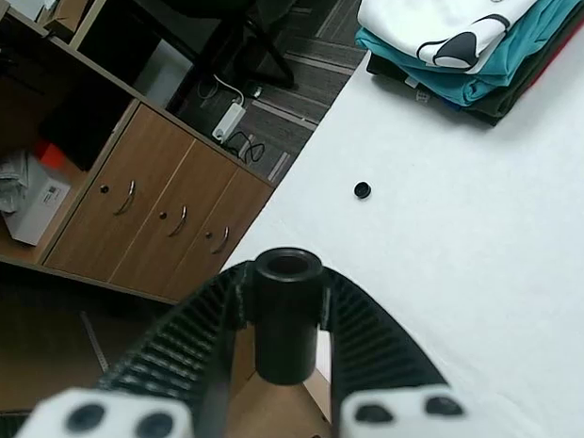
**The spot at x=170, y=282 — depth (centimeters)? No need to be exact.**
146 cm.

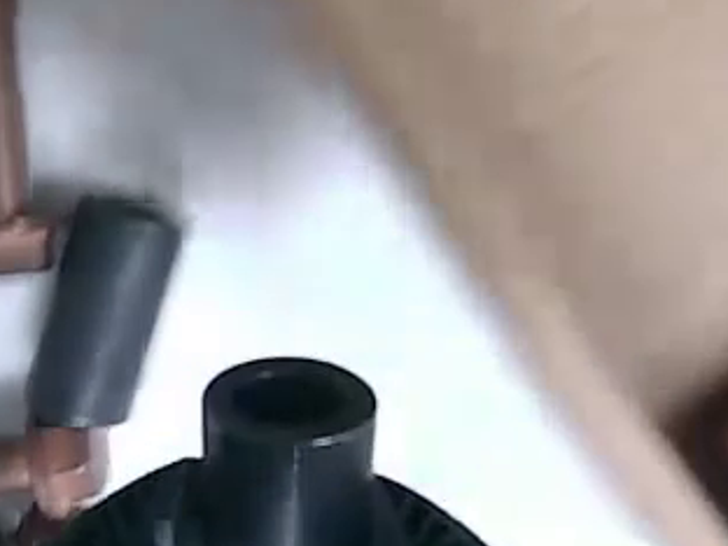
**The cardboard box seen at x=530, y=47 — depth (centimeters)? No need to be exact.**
17 cm.

